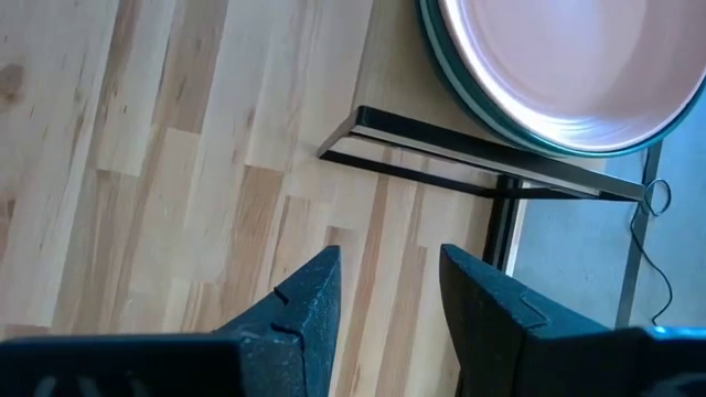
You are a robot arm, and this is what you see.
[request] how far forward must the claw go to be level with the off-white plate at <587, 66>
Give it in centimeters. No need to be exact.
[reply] 14 centimeters
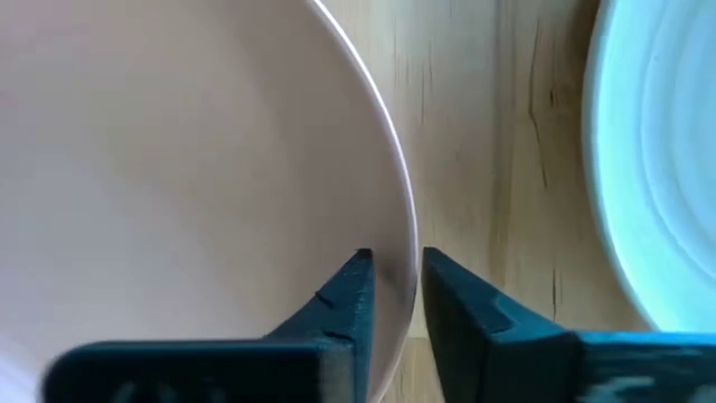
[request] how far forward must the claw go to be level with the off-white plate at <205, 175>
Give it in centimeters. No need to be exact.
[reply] 2 centimeters
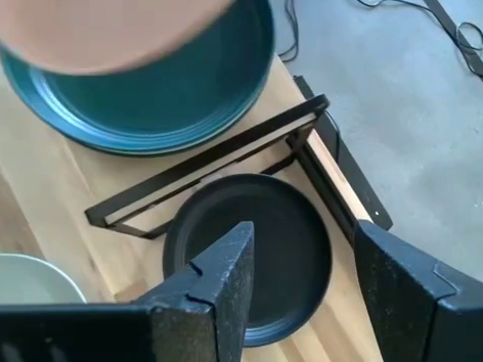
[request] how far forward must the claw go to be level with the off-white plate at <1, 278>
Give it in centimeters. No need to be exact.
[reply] 20 centimeters
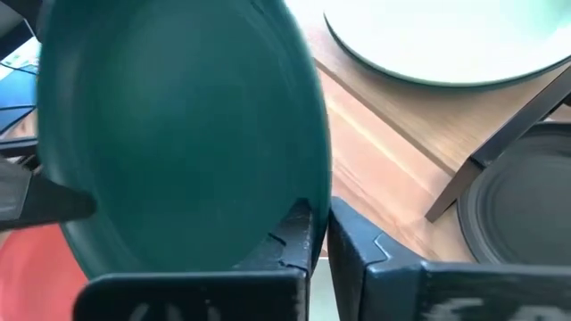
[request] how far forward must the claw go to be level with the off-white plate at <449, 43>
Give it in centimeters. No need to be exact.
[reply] 14 centimeters
